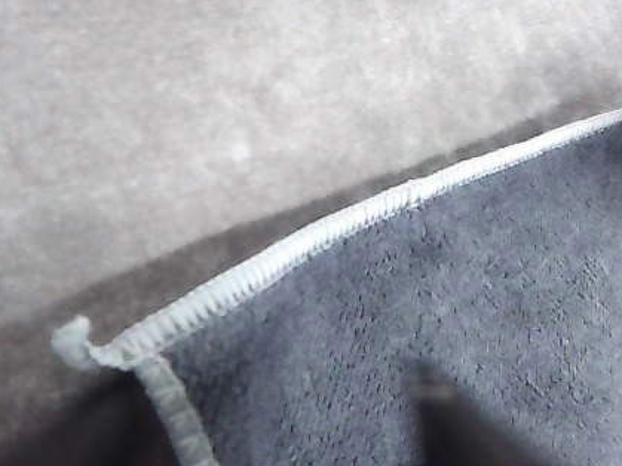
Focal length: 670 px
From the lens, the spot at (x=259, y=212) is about 15.7 cm away.
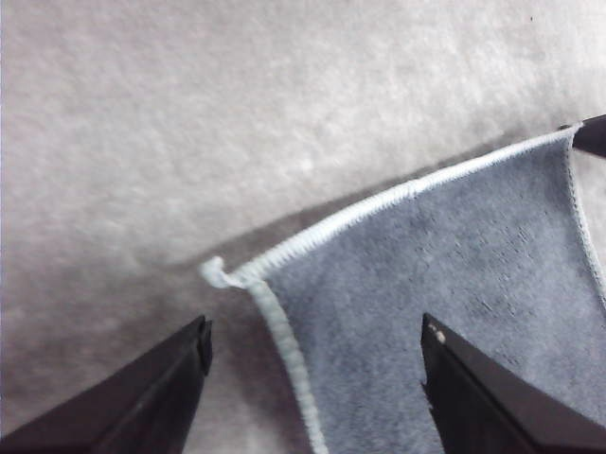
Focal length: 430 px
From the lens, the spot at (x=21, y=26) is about 12.4 cm away.
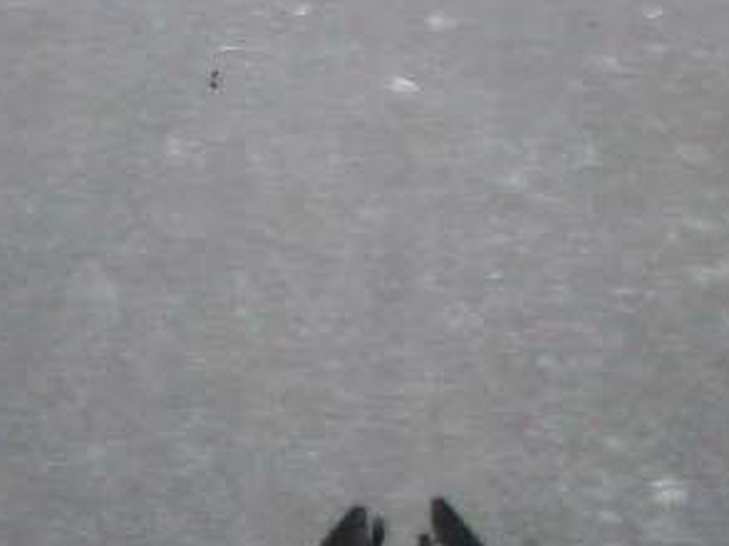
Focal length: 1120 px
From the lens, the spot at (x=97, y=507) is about 26.9 cm away.
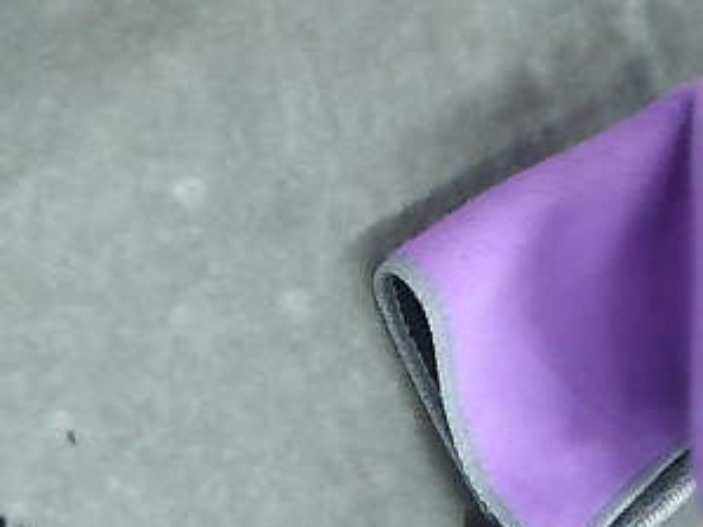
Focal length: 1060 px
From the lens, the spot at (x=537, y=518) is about 33.0 cm away.
